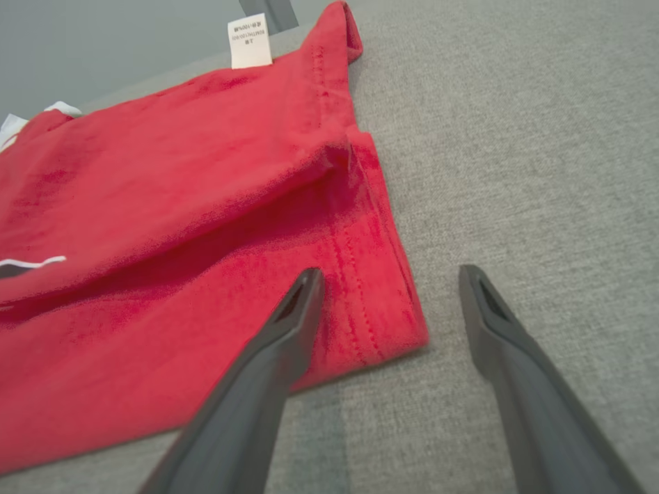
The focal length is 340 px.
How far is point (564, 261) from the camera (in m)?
0.103
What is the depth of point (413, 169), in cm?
13.6
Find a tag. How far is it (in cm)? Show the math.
Position in the image: (250, 40)
Endpoints: (229, 42), (269, 38)
Size in the image = √((269 − 229)² + (42 − 38)²) = 40 px
True size ≈ 2.6 cm
Depth = focal length × true size / size in the image = 340 × 2.6 / 40 = 22.1 cm
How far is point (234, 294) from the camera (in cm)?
11.4
